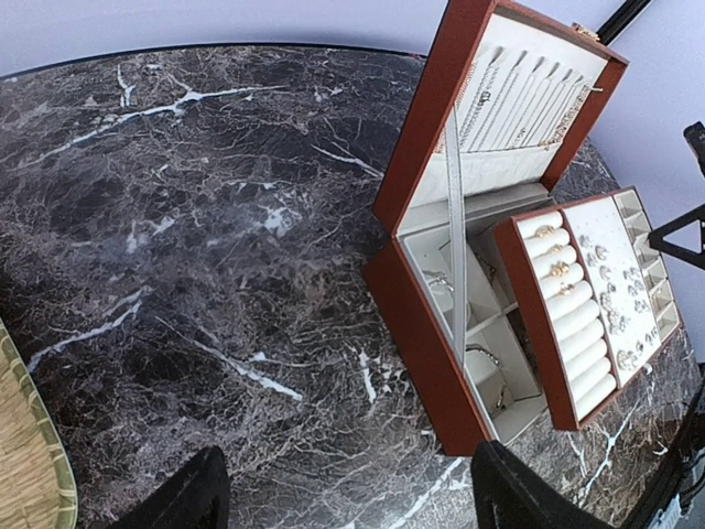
fingertip offset to the lid at pixel (522, 83): right 5 in, then up 4 in, then forward 8 in
